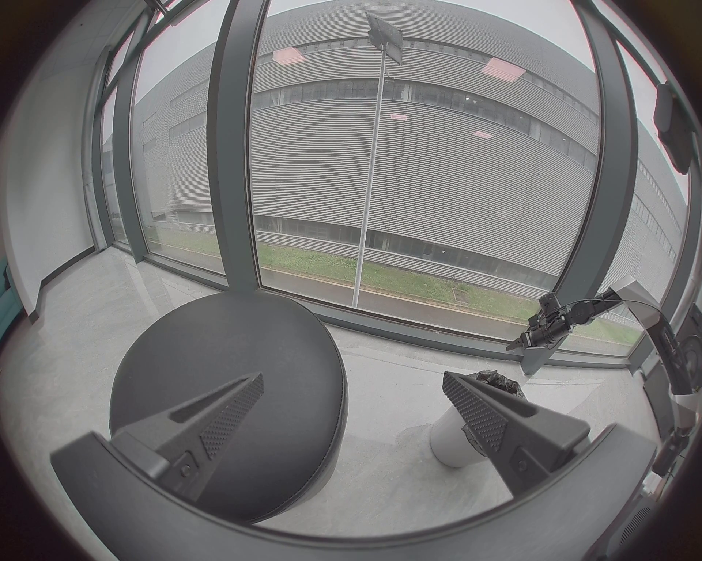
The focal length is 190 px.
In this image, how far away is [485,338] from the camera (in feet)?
2.474

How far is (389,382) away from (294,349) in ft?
1.764

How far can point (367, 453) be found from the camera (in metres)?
0.414

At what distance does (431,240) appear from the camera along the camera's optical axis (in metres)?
0.614

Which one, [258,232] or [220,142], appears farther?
[258,232]

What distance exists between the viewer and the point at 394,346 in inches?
29.69

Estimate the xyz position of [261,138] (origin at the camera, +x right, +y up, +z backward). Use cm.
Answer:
(-32.8, 52.2, -55.0)

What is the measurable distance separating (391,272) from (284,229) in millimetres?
450

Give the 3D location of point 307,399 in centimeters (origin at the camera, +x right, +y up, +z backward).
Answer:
(-4.3, -11.3, -16.2)

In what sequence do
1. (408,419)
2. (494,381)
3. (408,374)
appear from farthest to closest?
(408,374), (408,419), (494,381)

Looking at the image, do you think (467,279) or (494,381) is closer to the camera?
(494,381)

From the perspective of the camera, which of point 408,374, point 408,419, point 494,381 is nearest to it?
point 494,381

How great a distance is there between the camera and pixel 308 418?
0.148 m

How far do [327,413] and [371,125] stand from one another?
68.1cm

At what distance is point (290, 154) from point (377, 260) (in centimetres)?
49.5

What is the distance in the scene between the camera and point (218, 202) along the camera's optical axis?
0.566 meters

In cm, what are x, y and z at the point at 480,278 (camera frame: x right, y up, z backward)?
(48.6, 1.1, -63.5)

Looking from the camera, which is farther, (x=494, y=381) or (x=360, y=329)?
(x=360, y=329)

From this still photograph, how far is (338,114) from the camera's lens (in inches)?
18.62

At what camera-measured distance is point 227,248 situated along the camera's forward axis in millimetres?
655

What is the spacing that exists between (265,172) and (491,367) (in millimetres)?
1222

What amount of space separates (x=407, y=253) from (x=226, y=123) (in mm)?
786
